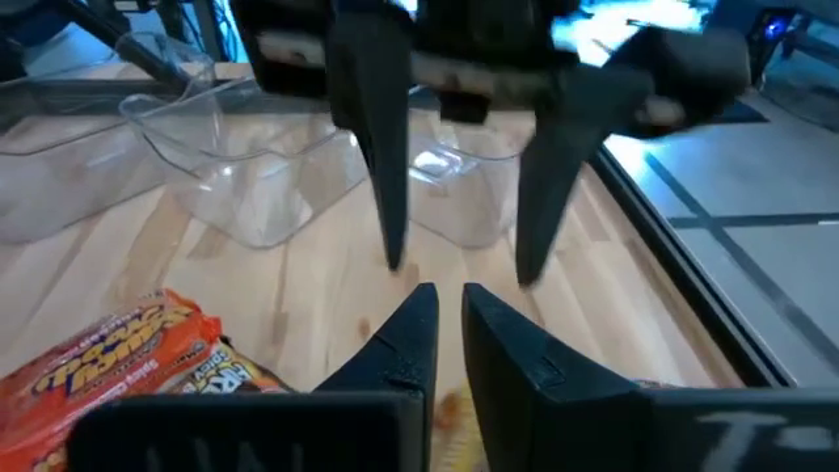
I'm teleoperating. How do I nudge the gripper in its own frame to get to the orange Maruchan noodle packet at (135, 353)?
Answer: left by 16.8cm, down by 8.9cm and forward by 10.4cm
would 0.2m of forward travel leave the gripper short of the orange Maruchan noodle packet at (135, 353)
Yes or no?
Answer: no
